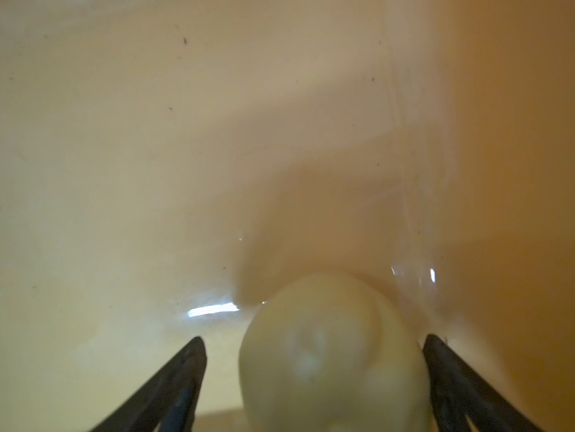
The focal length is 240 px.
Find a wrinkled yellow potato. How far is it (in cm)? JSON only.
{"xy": [333, 372], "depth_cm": 7.5}
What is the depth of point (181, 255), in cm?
11.4
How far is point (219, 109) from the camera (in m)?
0.10
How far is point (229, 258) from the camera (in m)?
0.11
